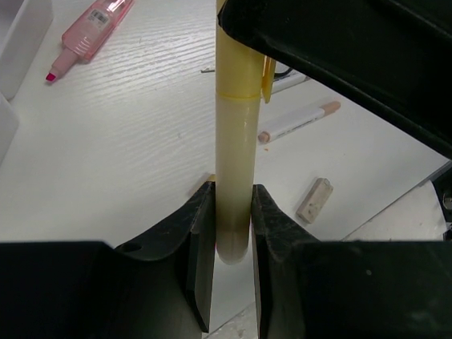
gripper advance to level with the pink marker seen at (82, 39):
157 millimetres
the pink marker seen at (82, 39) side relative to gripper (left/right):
left
